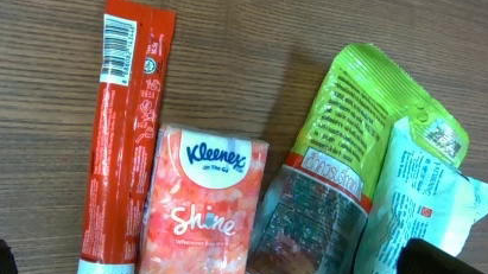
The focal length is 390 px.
Work out how much the end effector should move sideways and vertically to point at the red stick pack at (138, 34). In mm, please.
Answer: Left: 34 millimeters, then up: 29 millimeters
What's the along-axis gap between the gripper tips and the green snack bag at (311, 214)? In mm, please.
Answer: 94 millimeters
hmm, the green snack bag at (311, 214)... left of my hand or right?
Answer: Right
